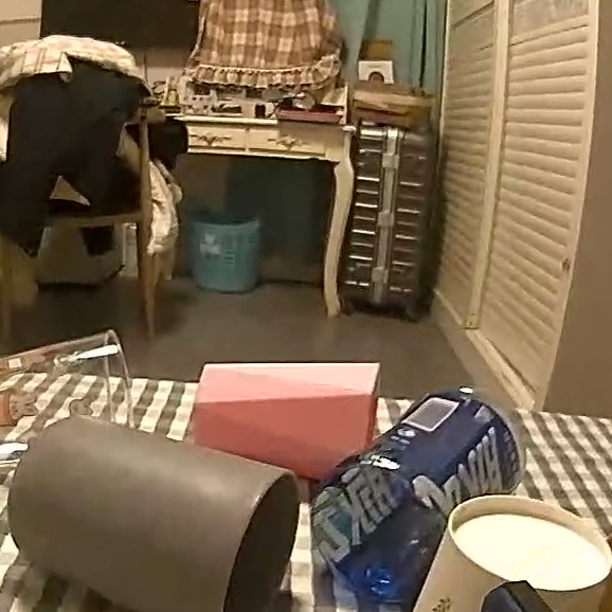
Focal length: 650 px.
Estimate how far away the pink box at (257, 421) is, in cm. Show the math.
Real span ≈ 10.0 cm
Endpoints: (190, 421), (374, 421)
Span in pixels = 374 - 190 = 184 px
Depth = focal length × real span / span in pixels = 650 × 10.0 / 184 = 35.3 cm
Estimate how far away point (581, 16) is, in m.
1.112
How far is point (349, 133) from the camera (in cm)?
214.0
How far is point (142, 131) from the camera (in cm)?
177.2
